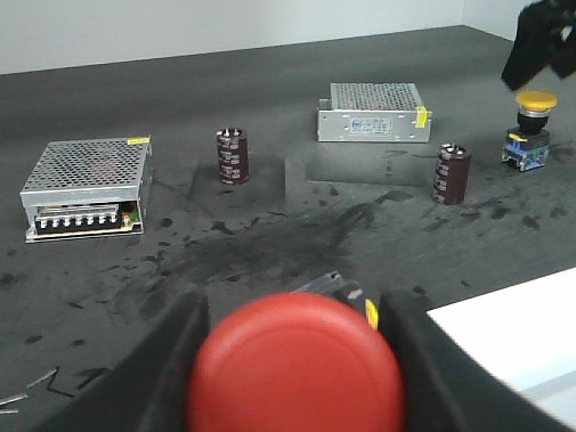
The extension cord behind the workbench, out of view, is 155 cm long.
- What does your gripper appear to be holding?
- It appears to be holding a round red object, like a button or cap, between its dark fingers.
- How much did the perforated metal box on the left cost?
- Can't tell from the photo.
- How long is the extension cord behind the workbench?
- 155 cm
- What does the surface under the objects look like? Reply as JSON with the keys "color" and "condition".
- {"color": "dark grey", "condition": "scuffed and marked"}
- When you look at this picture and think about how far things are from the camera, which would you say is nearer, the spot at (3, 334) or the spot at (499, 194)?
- The spot at (3, 334).
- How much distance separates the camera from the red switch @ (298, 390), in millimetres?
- Approx. 96 millimetres.
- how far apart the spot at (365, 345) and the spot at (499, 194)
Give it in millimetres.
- Approx. 496 millimetres.
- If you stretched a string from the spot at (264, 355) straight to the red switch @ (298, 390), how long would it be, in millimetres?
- Approx. 8 millimetres.
